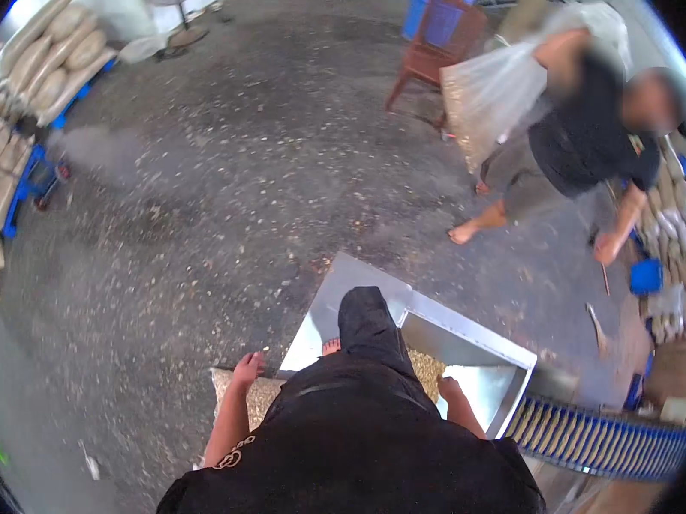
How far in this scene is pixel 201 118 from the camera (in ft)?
4.478

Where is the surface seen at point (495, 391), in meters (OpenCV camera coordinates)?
(1.150, 0.999, 1.546)

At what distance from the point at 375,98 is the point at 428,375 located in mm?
1983

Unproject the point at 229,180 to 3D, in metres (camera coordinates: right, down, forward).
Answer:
(-0.652, -0.442, 1.383)

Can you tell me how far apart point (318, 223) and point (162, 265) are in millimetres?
927

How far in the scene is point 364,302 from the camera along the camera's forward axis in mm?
731

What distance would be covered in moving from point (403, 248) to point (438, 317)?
17.50 inches

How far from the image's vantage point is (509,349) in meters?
1.450

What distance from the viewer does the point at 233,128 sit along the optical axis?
4.698 ft

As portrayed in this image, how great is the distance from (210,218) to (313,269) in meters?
0.657

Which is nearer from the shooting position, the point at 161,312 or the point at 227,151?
the point at 161,312

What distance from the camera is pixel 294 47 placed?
1.482m

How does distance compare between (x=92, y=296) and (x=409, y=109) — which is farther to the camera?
(x=409, y=109)

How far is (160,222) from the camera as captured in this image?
50.01 inches

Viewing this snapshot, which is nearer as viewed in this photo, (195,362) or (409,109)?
(195,362)

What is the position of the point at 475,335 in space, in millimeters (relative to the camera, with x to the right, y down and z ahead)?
(821, 480, 1433)

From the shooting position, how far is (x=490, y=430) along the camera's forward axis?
56.56 inches

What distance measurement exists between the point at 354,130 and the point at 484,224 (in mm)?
961

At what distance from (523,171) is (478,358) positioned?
117.5 cm

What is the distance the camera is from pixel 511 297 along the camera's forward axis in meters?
1.510

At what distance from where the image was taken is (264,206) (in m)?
1.389
